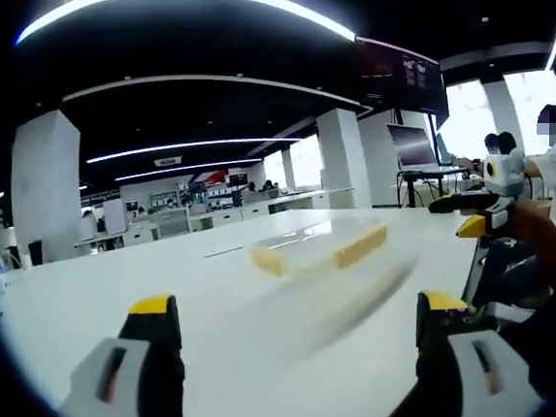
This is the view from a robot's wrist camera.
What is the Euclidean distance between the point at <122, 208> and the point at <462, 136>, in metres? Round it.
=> 6.0
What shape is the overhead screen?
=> The overhead screen is rectangular.
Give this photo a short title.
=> Robot gripper in a bright workspace
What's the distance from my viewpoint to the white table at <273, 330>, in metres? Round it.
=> 0.2
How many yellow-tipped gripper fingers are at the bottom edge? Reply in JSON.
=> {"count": 2}
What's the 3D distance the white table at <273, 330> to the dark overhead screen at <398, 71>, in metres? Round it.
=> 1.1
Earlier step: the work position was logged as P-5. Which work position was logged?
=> The logged work position was P-5.
